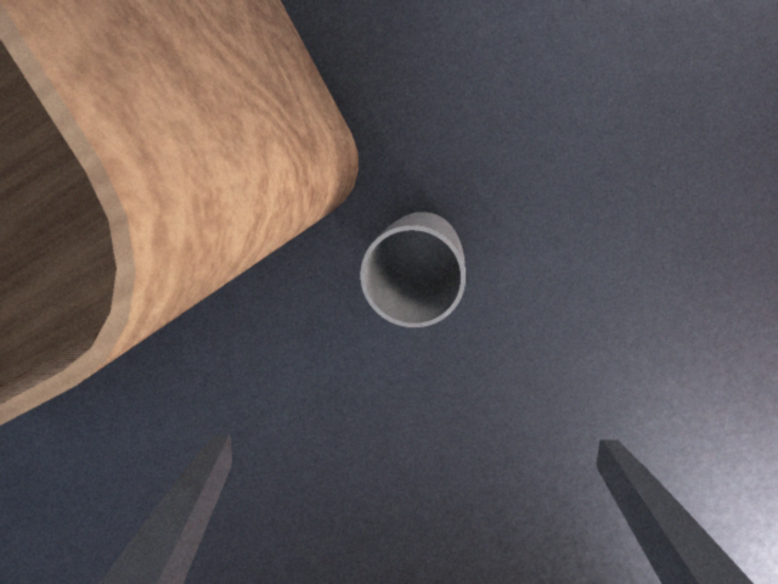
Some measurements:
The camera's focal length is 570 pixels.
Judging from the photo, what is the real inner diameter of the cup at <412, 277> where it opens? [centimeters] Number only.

4.4

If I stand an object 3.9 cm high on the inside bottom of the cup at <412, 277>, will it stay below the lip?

Yes.

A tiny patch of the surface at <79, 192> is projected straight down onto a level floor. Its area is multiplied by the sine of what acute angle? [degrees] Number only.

90

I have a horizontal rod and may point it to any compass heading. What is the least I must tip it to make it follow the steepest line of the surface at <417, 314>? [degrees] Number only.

89

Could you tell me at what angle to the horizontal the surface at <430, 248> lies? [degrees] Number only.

0

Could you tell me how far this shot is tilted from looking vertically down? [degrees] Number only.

18

